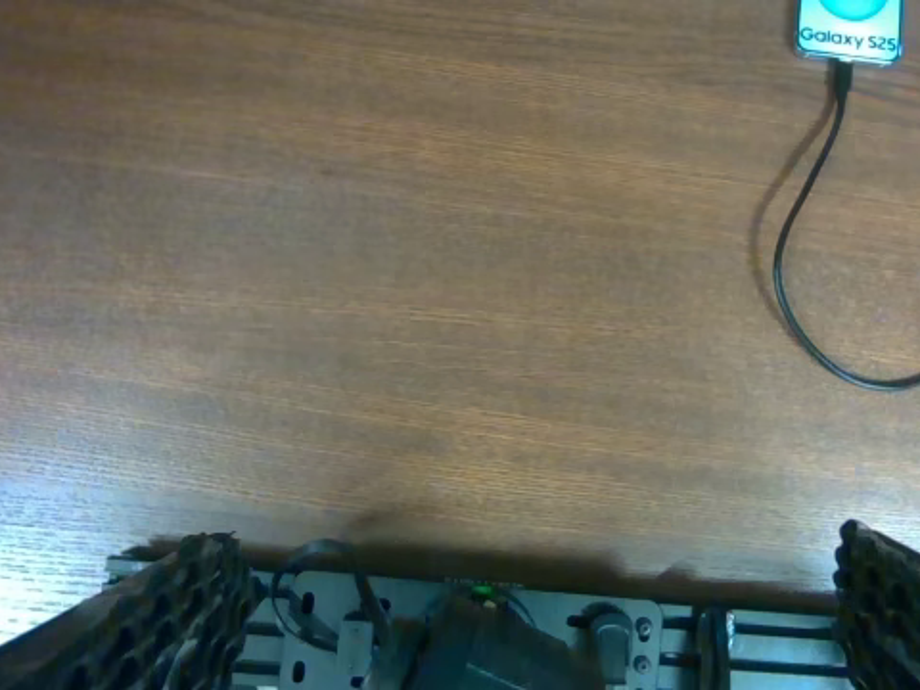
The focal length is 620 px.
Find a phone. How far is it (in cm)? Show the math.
Position in the image: (848, 29)
Edge pixels: (798, 32), (901, 32)
Apparent span = 901 - 798 = 103 px
True span ~ 6.9 cm
Distance = focal length * true span / apparent span = 620 * 6.9 / 103 = 41.5 cm
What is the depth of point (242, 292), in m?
0.365
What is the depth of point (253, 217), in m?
0.369
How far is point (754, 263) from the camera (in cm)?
39.0
